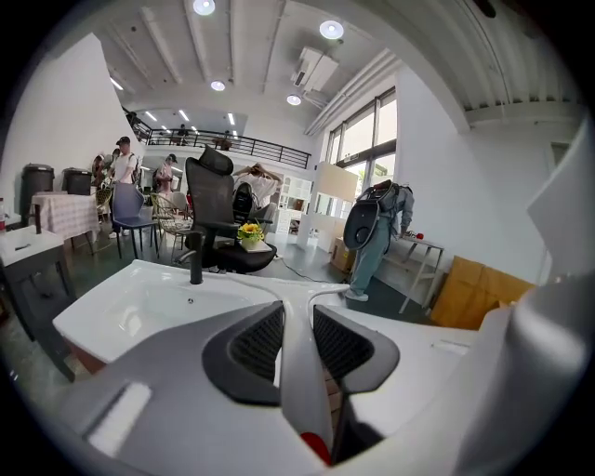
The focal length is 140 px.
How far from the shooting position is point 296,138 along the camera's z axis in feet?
18.877

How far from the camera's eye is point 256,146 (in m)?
5.409

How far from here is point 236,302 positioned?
1.249 ft

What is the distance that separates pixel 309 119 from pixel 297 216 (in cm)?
504.8

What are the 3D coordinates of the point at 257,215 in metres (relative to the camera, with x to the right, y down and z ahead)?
(-0.390, -0.207, 1.362)

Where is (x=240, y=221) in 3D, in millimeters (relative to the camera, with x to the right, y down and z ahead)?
(-593, -149, 1403)

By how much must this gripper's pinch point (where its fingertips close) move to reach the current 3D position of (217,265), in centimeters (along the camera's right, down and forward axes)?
(-47.0, 11.7, 62.8)

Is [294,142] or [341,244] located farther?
[294,142]

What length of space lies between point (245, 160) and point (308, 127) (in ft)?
10.541

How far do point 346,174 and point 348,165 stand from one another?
141.5cm

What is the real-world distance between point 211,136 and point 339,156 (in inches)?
216.44

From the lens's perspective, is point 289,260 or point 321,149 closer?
point 289,260

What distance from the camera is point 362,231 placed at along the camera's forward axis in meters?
1.242

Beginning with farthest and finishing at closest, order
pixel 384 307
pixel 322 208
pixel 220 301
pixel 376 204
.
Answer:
pixel 322 208
pixel 384 307
pixel 376 204
pixel 220 301

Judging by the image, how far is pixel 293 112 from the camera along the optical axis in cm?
529.2

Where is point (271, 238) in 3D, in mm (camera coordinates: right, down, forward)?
(-647, 65, 3559)

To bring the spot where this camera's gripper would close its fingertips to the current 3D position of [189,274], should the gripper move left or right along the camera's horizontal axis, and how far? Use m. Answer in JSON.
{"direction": "left", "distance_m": 0.404}

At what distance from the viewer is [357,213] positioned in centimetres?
127.4

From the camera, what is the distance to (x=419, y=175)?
66.22 inches

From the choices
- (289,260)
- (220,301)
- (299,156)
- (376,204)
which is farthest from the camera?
(299,156)

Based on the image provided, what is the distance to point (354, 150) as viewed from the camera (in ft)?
12.343

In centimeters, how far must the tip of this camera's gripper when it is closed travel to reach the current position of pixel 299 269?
191.8

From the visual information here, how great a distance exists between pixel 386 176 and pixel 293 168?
13.727ft

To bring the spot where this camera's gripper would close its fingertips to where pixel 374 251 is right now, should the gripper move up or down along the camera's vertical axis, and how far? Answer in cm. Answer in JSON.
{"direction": "down", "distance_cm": 9.5}

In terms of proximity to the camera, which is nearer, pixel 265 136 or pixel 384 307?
pixel 384 307

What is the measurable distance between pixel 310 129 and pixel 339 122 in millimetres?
1468

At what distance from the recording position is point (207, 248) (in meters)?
0.674
